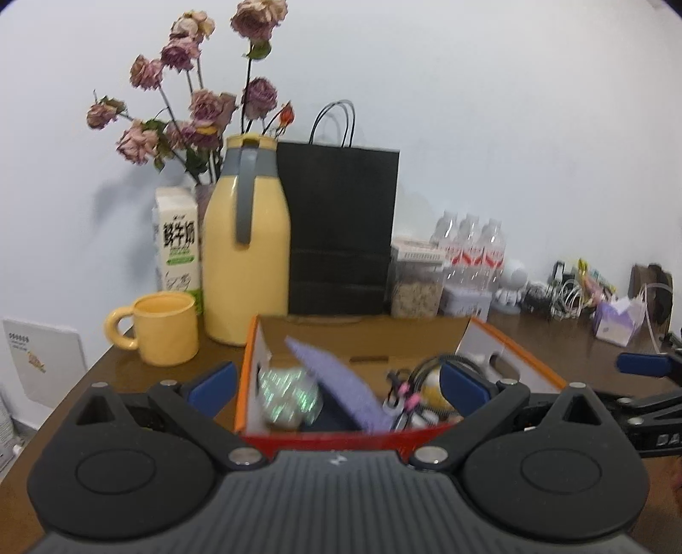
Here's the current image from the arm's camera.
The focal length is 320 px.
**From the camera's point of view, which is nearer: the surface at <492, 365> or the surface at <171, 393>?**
The surface at <171, 393>, it seems.

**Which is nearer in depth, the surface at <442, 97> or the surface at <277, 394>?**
It looks like the surface at <277, 394> is nearer.

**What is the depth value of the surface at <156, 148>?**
Around 17.4 in.

